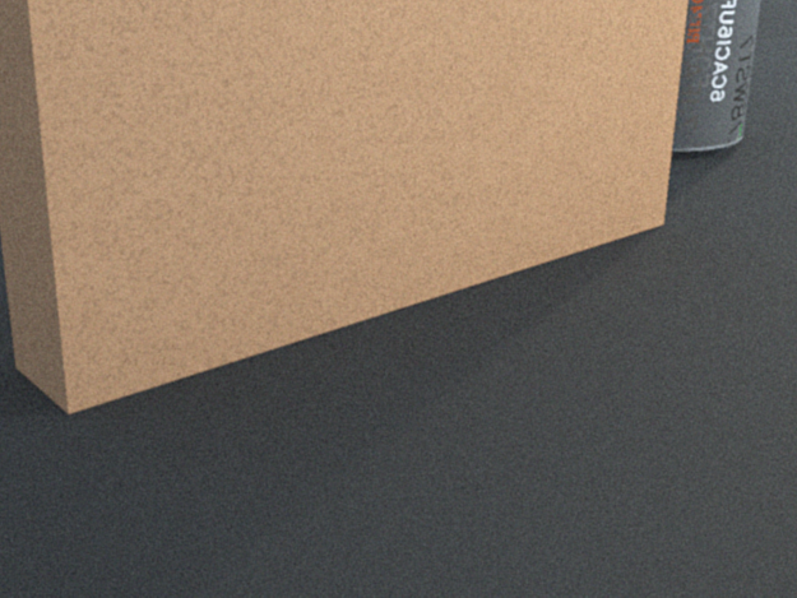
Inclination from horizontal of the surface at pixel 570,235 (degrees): 90
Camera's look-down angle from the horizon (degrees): 23
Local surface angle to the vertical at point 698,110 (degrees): 0
